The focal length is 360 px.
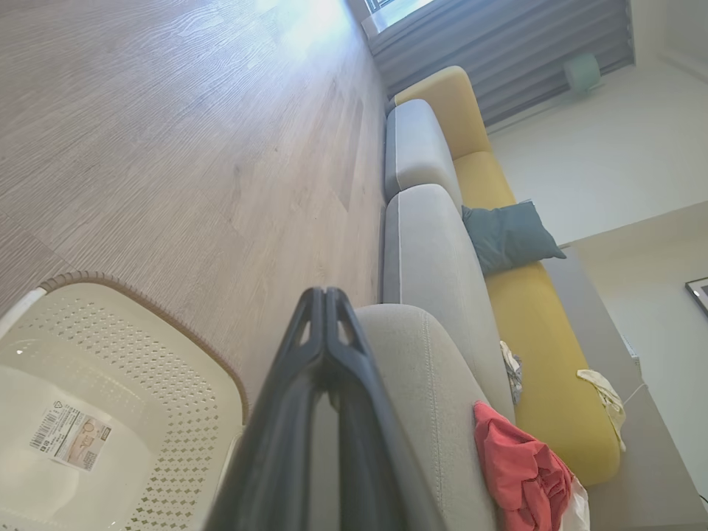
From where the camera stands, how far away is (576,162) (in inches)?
108.00

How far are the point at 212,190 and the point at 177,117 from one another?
6.58 inches

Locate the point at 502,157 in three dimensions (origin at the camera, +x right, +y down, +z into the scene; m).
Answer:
(1.301, -0.953, 3.226)

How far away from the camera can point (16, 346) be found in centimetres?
37.0

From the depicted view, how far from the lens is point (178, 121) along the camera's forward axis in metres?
0.732

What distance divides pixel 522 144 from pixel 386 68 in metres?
1.405

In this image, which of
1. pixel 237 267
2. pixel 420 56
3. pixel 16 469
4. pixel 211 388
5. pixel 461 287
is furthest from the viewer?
pixel 420 56

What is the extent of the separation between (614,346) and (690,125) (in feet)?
6.161

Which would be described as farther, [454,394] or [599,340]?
[599,340]

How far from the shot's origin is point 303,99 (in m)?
1.398

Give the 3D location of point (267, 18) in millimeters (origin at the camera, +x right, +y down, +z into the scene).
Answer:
(-333, -950, 1329)

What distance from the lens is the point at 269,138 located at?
106.0cm

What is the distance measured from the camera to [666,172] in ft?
7.566

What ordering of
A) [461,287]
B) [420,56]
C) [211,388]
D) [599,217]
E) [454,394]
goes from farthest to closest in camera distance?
[420,56], [599,217], [461,287], [454,394], [211,388]

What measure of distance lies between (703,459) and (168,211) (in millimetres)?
2312

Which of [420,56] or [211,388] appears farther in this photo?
[420,56]

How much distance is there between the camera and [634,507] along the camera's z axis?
1300 millimetres

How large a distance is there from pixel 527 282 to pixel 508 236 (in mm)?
267

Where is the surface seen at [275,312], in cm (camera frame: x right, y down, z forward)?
(-18.5, 10.9, 83.8)

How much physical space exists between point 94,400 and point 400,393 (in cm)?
43.7

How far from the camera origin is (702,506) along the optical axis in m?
1.224

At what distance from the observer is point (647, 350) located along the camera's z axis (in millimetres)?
1983

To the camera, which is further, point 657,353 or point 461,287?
point 657,353
